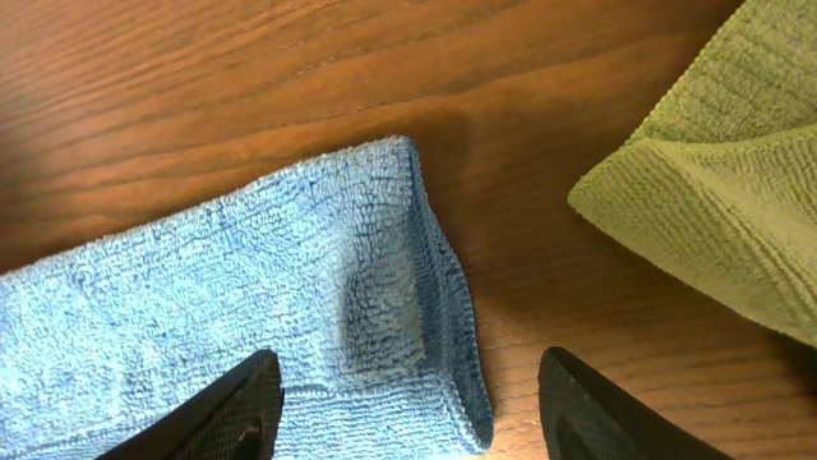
(1) how much to move the arm left or right and up or down so it lines up with the cloth at x=304, y=268
Solution: It needs 3 centimeters to the left and 0 centimeters up.
(2) Would moving the gripper 12 centimeters in its pointing direction leave it still before the cloth at x=304, y=268?
Solution: nope
